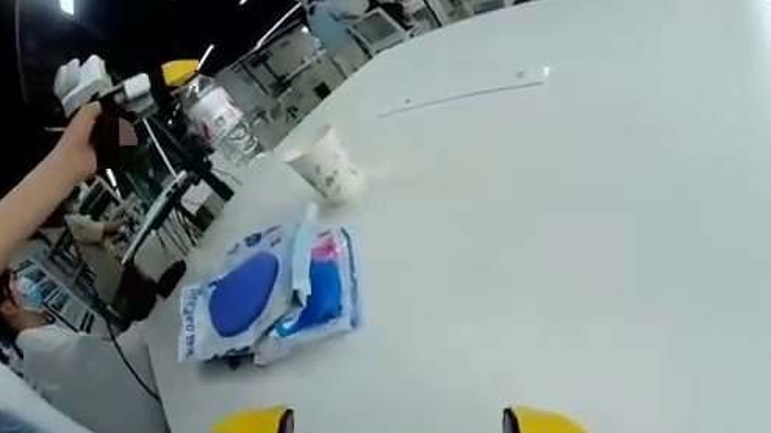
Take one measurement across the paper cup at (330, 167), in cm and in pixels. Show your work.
Actual span ≈ 5.3 cm
Edges: (308, 180), (349, 157)
Span in pixels = √((349 − 308)² + (180 − 157)²) = 47 px
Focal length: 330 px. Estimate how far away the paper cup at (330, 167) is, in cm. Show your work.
Distance from the camera = focal length × actual span ÷ span in pixels = 330 × 5.3 ÷ 47 = 37.2 cm
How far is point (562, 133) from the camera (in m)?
0.251
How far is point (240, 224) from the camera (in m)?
0.594
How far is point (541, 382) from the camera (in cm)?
14.8
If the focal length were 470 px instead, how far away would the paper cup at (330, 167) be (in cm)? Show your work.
Distance from the camera = focal length × actual span ÷ span in pixels = 470 × 5.3 ÷ 47 = 53.0 cm
